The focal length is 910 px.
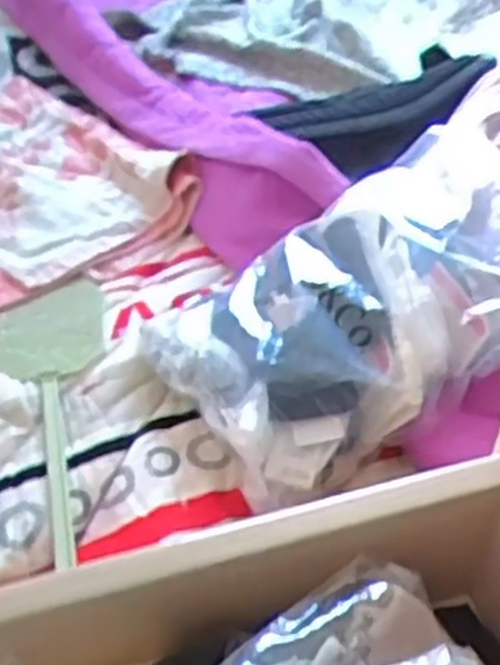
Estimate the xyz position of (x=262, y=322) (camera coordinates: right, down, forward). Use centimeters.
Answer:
(1.2, -0.8, 81.7)

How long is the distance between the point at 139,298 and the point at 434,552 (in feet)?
1.78

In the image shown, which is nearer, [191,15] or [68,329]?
[68,329]

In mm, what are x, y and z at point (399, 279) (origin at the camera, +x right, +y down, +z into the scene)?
(137, -48, 845)

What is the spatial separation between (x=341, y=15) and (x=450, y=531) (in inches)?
40.22

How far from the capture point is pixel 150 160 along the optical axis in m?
1.07

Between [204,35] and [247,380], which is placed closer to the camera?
[247,380]

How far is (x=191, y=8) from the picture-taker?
4.511 feet

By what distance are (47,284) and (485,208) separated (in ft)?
1.45

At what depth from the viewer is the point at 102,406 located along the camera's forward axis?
856 millimetres

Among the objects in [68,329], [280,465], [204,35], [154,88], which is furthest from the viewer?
[204,35]

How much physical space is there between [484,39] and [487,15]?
59mm

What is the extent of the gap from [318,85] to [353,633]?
967 mm

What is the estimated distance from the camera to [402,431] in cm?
81.1

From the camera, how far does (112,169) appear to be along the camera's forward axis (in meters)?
1.11

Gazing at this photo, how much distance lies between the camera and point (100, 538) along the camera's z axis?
75.9 cm

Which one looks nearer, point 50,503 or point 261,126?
point 50,503

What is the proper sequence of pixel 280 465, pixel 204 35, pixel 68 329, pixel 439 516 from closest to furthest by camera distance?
pixel 439 516 → pixel 280 465 → pixel 68 329 → pixel 204 35

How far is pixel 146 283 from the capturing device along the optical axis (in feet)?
3.24

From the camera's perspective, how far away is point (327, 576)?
46.7cm

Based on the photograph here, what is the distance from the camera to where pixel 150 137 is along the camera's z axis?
112.6cm

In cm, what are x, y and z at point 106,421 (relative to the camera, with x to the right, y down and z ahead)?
(-13.4, 8.2, 84.6)

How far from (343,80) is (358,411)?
2.023ft
